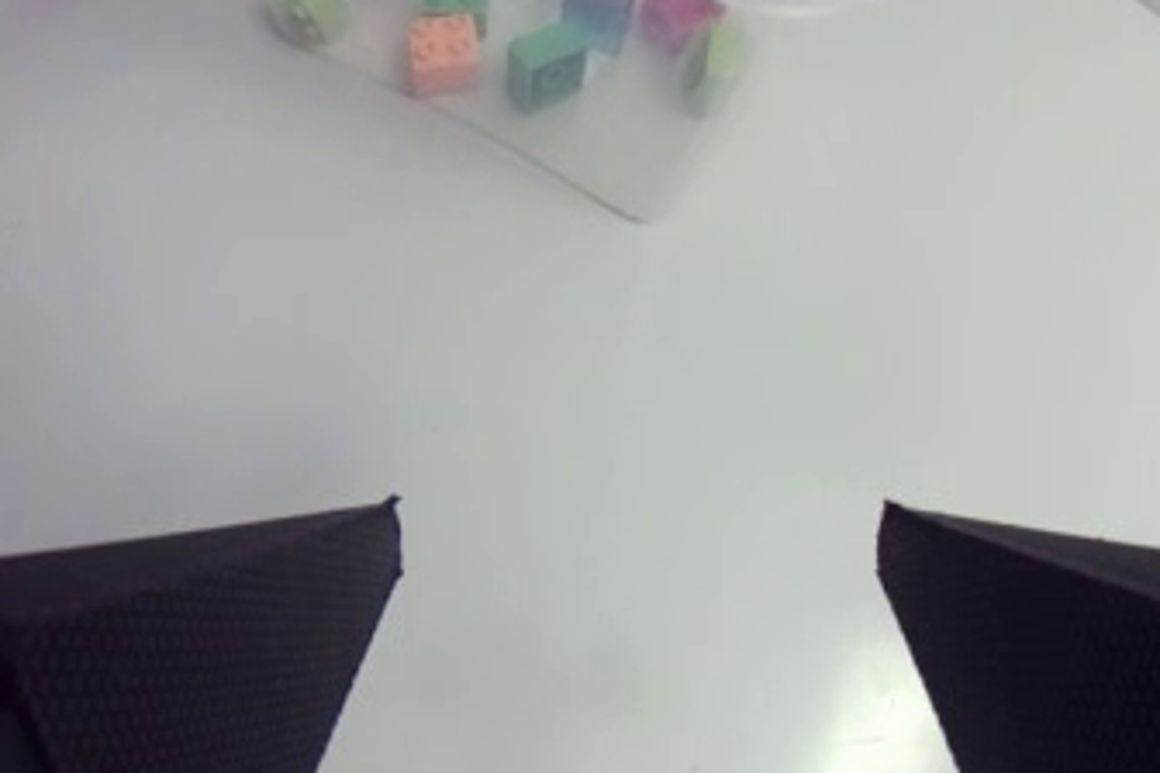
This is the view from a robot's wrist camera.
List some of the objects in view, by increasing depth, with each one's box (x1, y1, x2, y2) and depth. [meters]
- green block: [684, 21, 746, 114]; 0.230 m
- green block: [508, 24, 587, 114]; 0.274 m
- orange block: [407, 14, 480, 97]; 0.297 m

